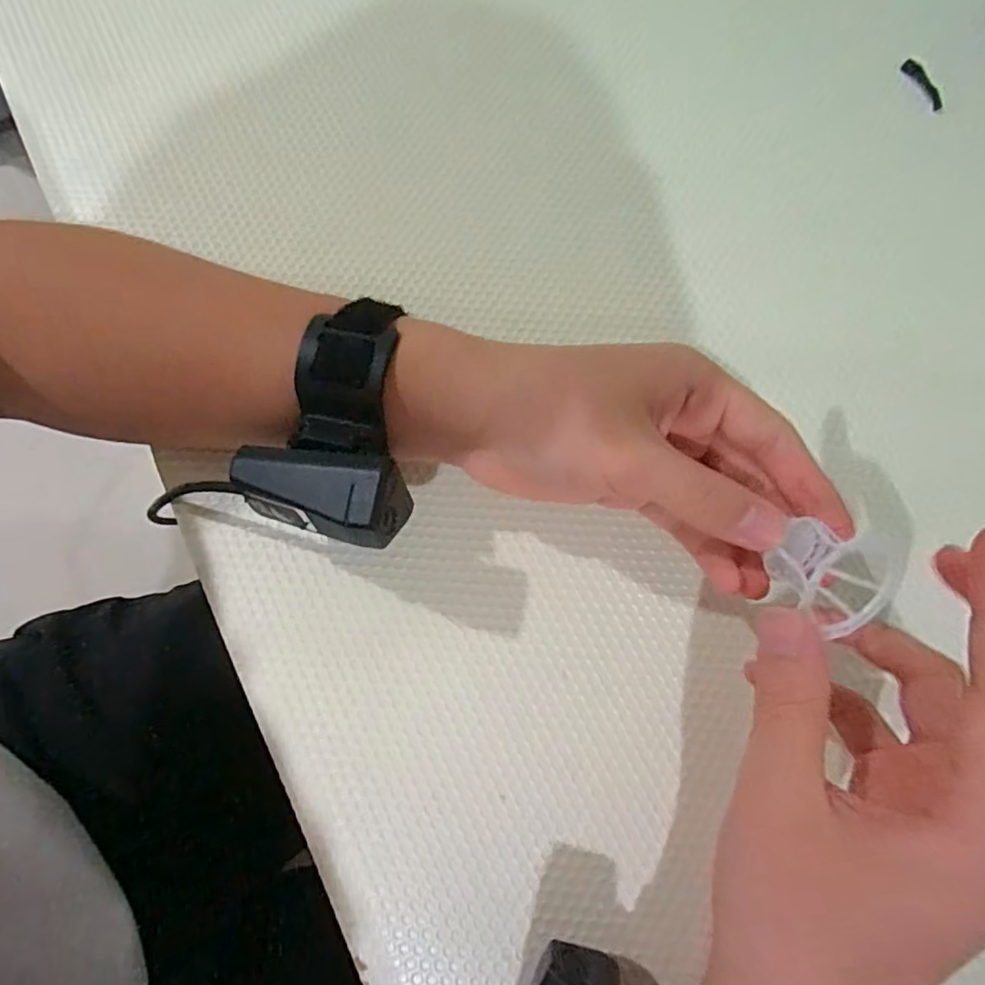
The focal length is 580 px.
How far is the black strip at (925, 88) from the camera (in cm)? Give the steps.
Edges: (903, 61), (942, 109)
True size ≈ 3.8 cm
Size in pixels = sqrt((942 - 903)^2 + (109 - 61)^2) = 62 px
Depth = focal length * true size / size in pixels = 580 * 3.8 / 62 = 35.5 cm
